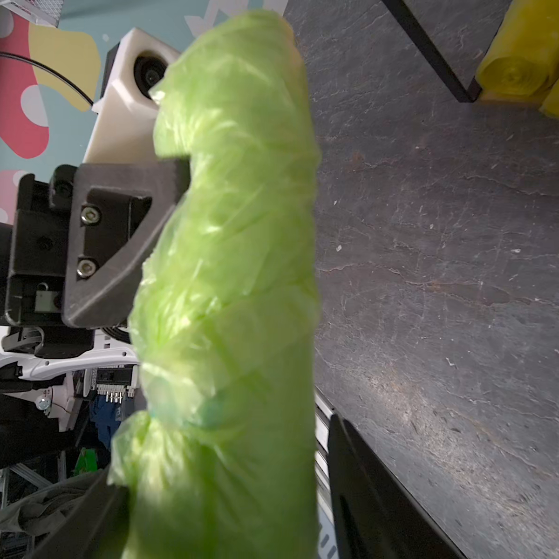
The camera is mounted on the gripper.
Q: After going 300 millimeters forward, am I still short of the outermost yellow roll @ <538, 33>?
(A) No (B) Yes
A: A
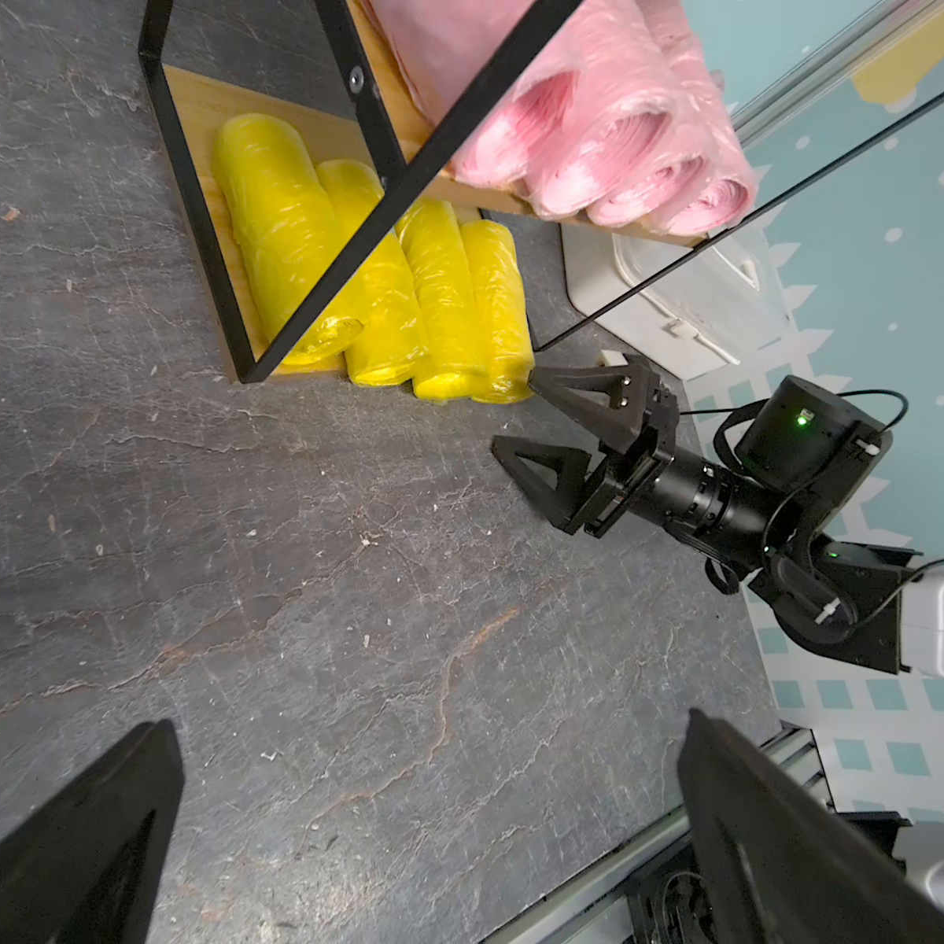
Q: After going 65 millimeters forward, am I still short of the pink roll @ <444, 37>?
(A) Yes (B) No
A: A
